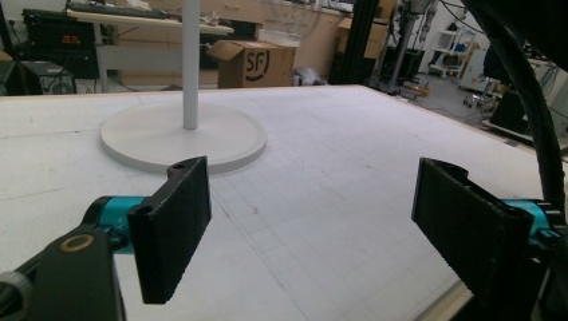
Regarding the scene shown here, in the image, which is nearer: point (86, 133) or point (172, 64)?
point (86, 133)

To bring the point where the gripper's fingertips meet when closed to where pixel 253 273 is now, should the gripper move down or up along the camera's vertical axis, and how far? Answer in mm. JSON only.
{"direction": "down", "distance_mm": 77}

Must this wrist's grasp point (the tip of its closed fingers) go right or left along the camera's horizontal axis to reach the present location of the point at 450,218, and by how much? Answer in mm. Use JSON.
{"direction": "right", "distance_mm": 39}

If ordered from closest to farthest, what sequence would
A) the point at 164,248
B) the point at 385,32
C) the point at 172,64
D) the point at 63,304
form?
the point at 63,304 → the point at 164,248 → the point at 172,64 → the point at 385,32

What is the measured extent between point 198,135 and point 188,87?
0.204 feet

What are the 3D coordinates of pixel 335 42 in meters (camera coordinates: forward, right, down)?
(3.383, 0.597, -1.384)

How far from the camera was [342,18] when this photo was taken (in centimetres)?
328.1

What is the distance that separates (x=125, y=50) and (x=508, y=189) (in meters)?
2.13

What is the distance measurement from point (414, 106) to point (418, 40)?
3705 mm

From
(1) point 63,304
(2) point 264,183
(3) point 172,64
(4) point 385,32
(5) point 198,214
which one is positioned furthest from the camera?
(4) point 385,32

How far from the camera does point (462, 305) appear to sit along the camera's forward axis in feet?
0.72

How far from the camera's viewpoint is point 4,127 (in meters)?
0.35

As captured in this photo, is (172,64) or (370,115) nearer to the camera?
(370,115)

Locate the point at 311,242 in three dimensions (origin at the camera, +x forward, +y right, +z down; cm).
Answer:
(25.5, 2.4, 7.2)

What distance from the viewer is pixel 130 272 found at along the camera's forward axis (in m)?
0.20

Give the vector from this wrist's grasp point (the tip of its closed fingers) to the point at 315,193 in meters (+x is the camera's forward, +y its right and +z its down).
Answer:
(0.211, 0.025, 0.029)

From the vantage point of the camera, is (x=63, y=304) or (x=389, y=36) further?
(x=389, y=36)

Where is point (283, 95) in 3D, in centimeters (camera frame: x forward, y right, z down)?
(63.3, -0.2, -14.2)

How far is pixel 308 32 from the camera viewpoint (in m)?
3.14

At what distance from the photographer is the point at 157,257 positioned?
66 mm

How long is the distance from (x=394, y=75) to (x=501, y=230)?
151.77 inches

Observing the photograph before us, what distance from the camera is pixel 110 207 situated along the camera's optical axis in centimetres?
7.6

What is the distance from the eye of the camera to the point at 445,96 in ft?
12.28

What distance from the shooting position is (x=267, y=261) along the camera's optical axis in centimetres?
22.9

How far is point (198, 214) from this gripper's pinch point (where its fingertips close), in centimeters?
4.3

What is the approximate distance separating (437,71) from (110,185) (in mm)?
5103

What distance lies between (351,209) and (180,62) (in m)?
2.10
